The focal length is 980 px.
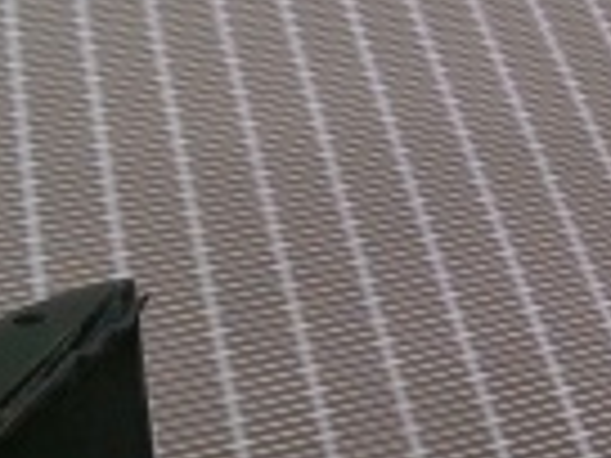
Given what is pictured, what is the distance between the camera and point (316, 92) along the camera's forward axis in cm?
18.9

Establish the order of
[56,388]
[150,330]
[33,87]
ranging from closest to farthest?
1. [56,388]
2. [150,330]
3. [33,87]

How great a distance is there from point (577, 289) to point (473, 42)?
2.34 inches

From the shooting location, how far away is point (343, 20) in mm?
199

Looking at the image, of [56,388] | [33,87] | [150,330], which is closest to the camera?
[56,388]

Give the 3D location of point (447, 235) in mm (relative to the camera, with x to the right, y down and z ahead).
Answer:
(25, 1, 170)

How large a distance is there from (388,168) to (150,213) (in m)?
0.04

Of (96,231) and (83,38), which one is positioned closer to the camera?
(96,231)

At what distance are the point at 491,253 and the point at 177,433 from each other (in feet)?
0.20

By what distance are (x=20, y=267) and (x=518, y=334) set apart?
0.08 metres

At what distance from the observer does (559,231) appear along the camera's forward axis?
0.559 ft

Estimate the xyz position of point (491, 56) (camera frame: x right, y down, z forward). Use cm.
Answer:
(3.8, -3.5, 19.4)

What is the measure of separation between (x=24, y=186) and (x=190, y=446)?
5.6cm

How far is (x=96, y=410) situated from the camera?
8.4 centimetres

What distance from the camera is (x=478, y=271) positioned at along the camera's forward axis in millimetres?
166

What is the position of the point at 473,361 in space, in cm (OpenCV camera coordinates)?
(2.8, 2.2, 15.6)

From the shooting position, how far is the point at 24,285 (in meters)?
0.17

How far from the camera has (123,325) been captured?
3.49 inches

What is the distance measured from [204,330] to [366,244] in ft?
0.10

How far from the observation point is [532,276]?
165 mm

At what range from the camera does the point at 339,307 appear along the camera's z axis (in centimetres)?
16.2

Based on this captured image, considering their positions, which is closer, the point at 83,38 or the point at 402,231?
the point at 402,231
